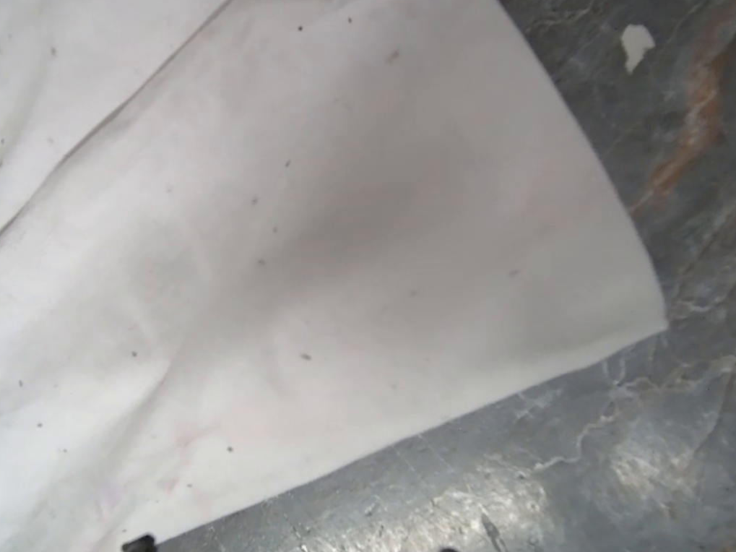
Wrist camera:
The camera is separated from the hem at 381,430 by 0.17 metres.
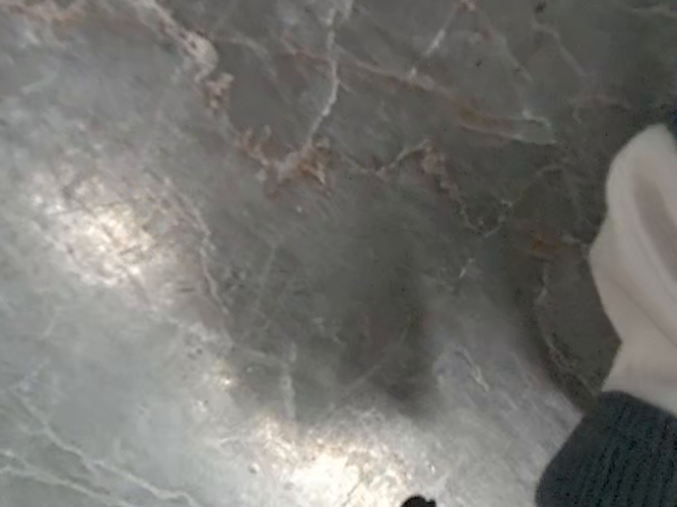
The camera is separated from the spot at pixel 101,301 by 0.11 metres.
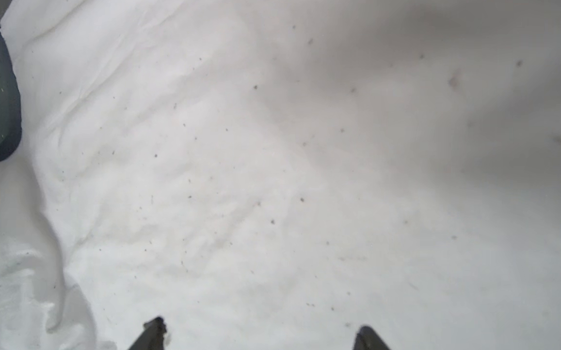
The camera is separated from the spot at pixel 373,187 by 0.15 metres.
